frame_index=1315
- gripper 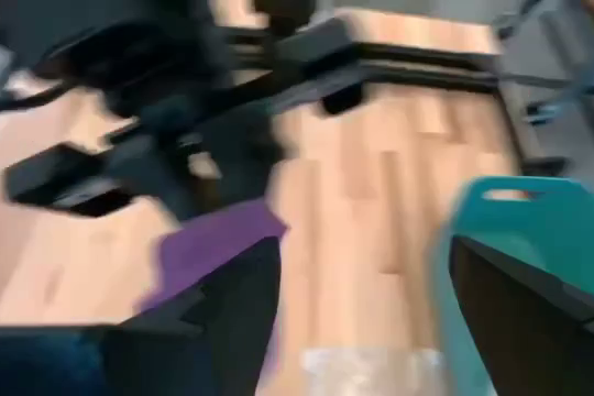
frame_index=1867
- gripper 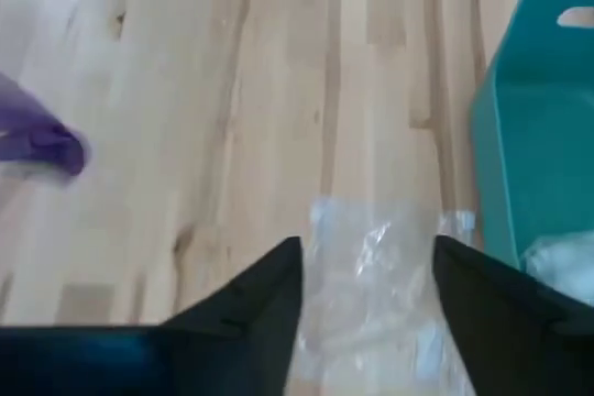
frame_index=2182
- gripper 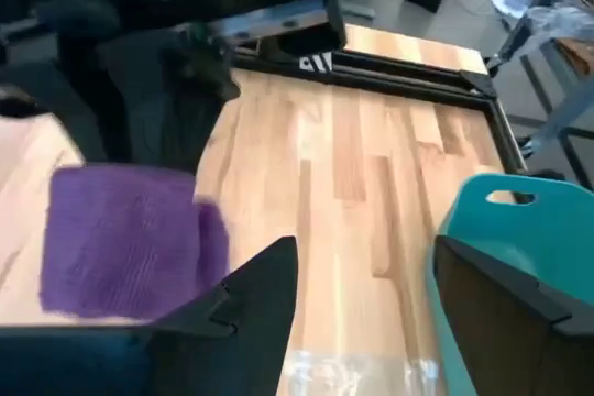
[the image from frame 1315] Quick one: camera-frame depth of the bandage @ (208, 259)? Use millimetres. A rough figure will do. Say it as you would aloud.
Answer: One hundred forty-four millimetres
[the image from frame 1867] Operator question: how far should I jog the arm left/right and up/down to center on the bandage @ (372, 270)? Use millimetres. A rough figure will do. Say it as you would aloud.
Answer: Right twenty-five millimetres; down one hundred twenty millimetres
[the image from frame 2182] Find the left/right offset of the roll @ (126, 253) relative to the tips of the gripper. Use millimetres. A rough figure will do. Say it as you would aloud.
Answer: Left eighty-two millimetres
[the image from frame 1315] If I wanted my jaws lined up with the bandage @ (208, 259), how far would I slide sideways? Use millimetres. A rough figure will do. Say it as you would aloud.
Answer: Left sixty-one millimetres
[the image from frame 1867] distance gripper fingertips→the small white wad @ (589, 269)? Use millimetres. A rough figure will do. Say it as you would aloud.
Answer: Two hundred forty-three millimetres
